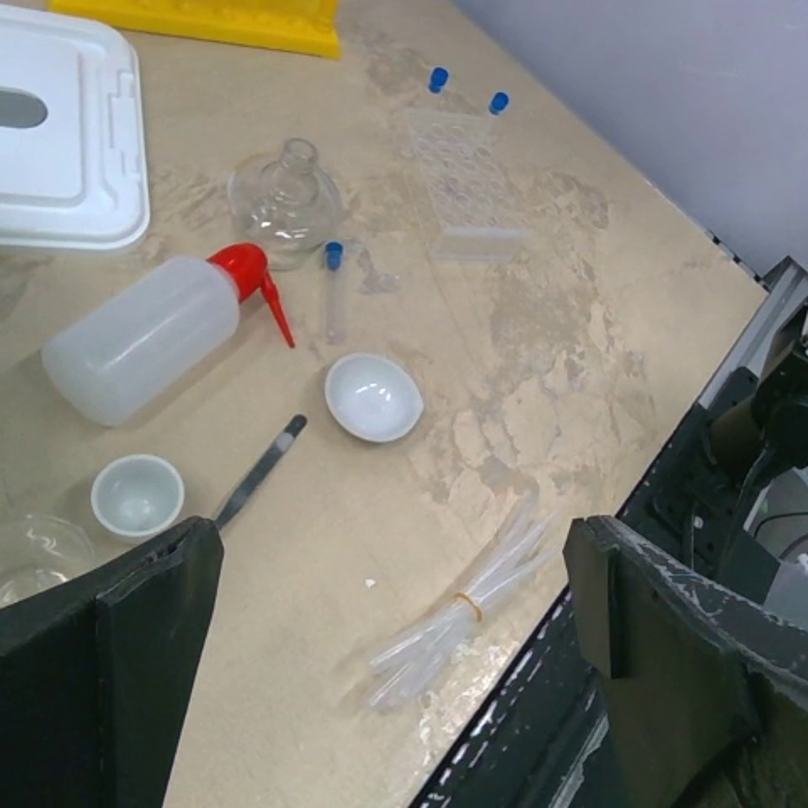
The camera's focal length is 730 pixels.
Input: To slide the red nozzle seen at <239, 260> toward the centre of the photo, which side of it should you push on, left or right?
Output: left
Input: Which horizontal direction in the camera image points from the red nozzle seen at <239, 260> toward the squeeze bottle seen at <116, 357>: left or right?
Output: left
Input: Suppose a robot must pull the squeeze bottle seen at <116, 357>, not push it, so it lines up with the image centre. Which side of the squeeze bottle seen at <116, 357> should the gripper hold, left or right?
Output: right
